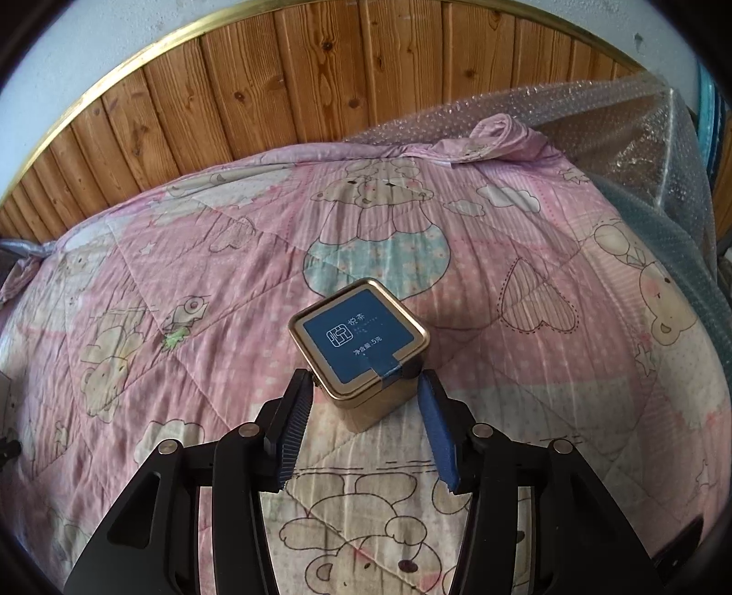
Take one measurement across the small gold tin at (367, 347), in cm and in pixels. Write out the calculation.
True size ≈ 4.7 cm
Edges: (318, 380), (414, 317)
Size in the image = √((414 − 318)² + (380 − 317)²) = 115 px
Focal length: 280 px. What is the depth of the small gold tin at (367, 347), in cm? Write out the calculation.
Distance = focal length × true size ÷ size in the image = 280 × 4.7 ÷ 115 = 11.4 cm
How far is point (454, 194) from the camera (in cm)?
25.3
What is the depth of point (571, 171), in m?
0.231
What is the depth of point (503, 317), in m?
0.167
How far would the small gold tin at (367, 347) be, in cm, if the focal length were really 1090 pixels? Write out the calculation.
Distance = focal length × true size ÷ size in the image = 1090 × 4.7 ÷ 115 = 44.5 cm
